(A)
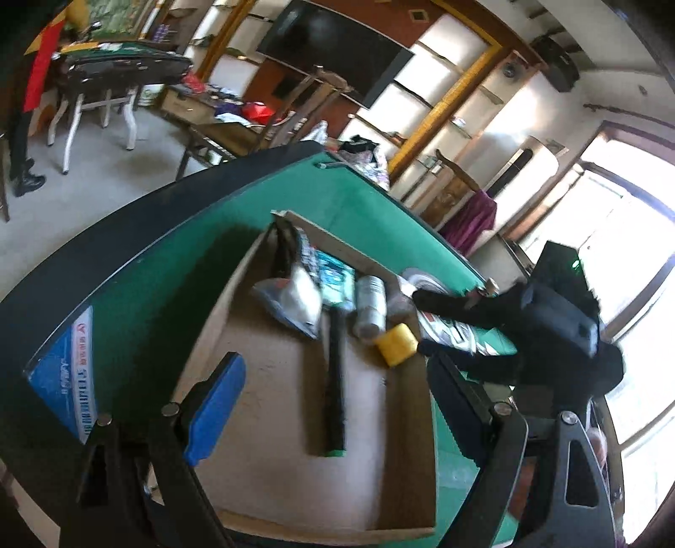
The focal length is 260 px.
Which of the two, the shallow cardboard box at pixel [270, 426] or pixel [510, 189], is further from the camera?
pixel [510, 189]

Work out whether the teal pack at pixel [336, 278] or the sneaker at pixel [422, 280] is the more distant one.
the sneaker

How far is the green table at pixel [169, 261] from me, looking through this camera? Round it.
0.20 m

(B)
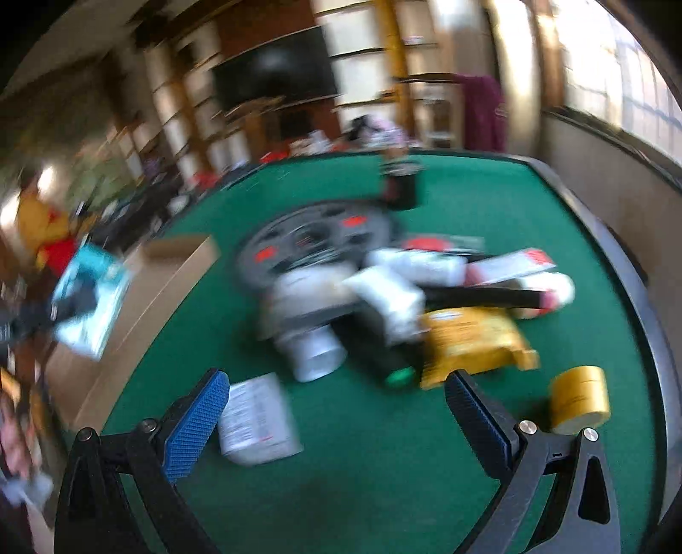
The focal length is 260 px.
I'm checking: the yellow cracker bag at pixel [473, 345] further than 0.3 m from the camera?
no

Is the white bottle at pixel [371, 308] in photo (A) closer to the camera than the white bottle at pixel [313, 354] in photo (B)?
no

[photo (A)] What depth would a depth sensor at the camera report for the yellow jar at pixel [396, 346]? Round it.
0.26 m

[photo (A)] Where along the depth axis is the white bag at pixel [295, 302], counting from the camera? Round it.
0.21 m

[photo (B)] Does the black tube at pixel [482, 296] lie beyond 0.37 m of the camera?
no

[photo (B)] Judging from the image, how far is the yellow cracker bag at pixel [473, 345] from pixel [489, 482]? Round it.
0.09 m

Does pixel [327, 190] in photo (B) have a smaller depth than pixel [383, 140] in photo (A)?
yes

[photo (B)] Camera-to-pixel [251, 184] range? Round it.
0.58 m

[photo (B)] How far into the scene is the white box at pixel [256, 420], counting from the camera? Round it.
0.14 m

